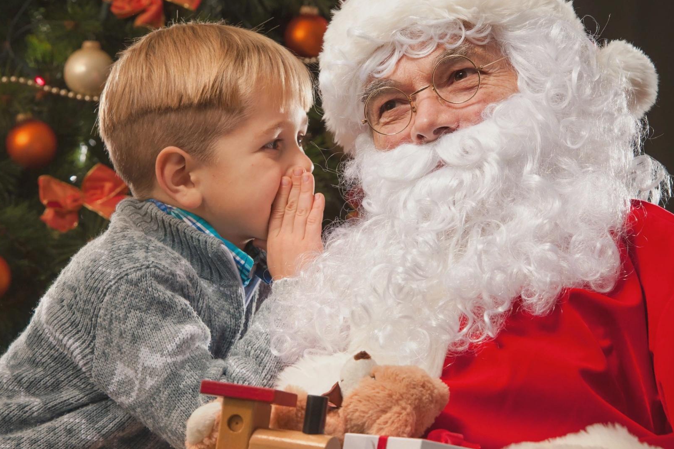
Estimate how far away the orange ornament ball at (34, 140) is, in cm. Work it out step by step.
Edges: (29, 114), (29, 167)
True span ≈ 15.6 cm
Span in pixels = 167 - 114 = 53 px
Focal length ≈ 880 px
Depth = focal length * true span / span in pixels = 880 * 15.6 / 53 = 259.0 cm
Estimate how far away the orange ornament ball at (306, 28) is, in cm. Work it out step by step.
Edges: (306, 5), (306, 57)
True span ≈ 15.5 cm
Span in pixels = 57 - 5 = 52 px
Depth = focal length * true span / span in pixels = 880 * 15.5 / 52 = 262.3 cm
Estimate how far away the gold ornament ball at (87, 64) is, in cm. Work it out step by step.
Edges: (97, 41), (77, 93)
True span ≈ 15.8 cm
Span in pixels = sqrt((97 - 77)^2 + (93 - 41)^2) = 56 px
Depth = focal length * true span / span in pixels = 880 * 15.8 / 56 = 248.3 cm
